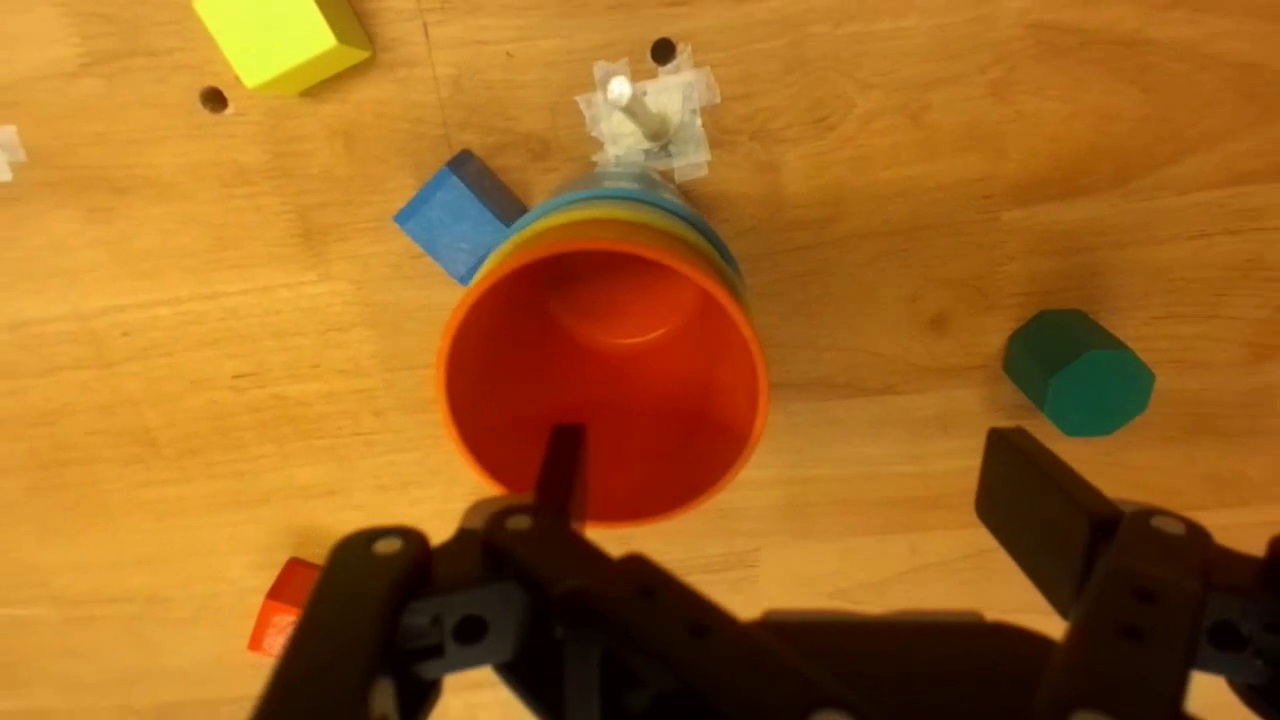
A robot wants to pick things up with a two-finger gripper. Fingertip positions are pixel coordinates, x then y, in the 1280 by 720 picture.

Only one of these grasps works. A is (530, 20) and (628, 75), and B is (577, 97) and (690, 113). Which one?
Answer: B

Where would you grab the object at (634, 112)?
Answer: [[621, 146], [640, 47]]

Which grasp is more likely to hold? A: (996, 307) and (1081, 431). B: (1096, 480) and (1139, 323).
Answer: A

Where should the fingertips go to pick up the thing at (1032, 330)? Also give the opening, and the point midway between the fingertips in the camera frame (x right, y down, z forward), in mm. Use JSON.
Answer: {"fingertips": [[1000, 408], [1121, 305]], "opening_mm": 59, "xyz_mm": [167, -2, 295]}

